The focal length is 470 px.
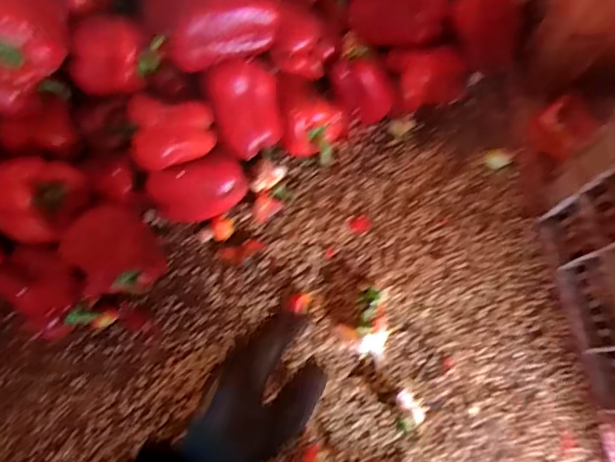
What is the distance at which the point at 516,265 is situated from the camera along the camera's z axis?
586 millimetres

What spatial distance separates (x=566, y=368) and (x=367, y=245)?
27.7 cm

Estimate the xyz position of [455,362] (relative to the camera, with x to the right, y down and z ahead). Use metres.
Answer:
(0.178, 0.158, 0.562)

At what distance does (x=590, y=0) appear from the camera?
0.537 m

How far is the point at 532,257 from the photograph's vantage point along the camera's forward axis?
584mm

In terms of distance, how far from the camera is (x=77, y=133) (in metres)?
0.606

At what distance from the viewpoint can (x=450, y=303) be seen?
579 millimetres

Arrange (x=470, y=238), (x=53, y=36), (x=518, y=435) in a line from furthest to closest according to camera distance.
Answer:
1. (x=470, y=238)
2. (x=518, y=435)
3. (x=53, y=36)

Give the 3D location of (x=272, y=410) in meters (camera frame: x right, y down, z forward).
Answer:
(-0.029, 0.146, 0.382)

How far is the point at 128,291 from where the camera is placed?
0.569 meters

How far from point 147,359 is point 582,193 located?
0.535m

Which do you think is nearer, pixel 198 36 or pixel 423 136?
pixel 198 36

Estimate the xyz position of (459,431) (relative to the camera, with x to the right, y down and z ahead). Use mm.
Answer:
(176, 232, 541)

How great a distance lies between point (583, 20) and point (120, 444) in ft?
2.415

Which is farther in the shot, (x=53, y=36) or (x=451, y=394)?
(x=451, y=394)

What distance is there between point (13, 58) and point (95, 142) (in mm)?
175

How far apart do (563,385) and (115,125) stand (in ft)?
2.223

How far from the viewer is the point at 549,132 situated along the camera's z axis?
593 mm

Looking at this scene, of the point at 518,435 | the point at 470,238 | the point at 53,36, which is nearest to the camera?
the point at 53,36

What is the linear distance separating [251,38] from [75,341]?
416 millimetres

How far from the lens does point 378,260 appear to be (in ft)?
1.957

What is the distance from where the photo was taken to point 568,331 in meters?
0.559
